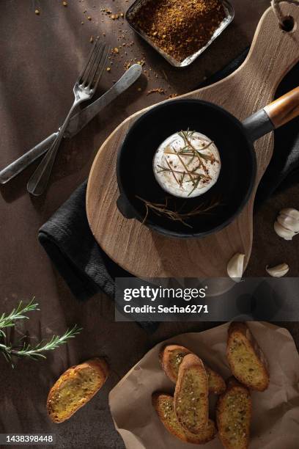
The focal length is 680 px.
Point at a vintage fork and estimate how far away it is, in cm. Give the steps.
Position in the image: (80, 96)
Edges: (33, 194), (105, 45)
Size in the image = √((105 - 33)² + (194 - 45)²) = 165 px
Physical size ≈ 20.4 cm
Distance from the camera = focal length × physical size / size in the image = 680 × 20.4 / 165 = 84.1 cm
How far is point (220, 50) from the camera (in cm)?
83.1
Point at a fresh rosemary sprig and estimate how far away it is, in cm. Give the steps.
Position in the image: (176, 213)
Edges: (146, 210), (218, 205)
Size in the image = √((218 - 146)² + (210 - 205)²) = 72 px
Physical size ≈ 8.0 cm
Distance from the camera = focal length × physical size / size in the image = 680 × 8.0 / 72 = 75.6 cm
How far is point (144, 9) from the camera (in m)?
0.81
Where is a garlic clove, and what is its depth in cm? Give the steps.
Position in the image: (236, 267)
Edges: (234, 280), (238, 252)
Size in the image = √((238 - 234)² + (280 - 252)²) = 28 px
Physical size ≈ 3.2 cm
Distance from the camera = focal length × physical size / size in the image = 680 × 3.2 / 28 = 77.7 cm
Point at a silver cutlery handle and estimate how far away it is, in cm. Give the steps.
Position in the image: (48, 160)
Edges: (32, 194), (79, 98)
Size in the image = √((79 - 32)² + (194 - 98)²) = 107 px
Physical size ≈ 13.2 cm
Distance from the camera = focal length × physical size / size in the image = 680 × 13.2 / 107 = 83.9 cm
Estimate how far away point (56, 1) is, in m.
0.84
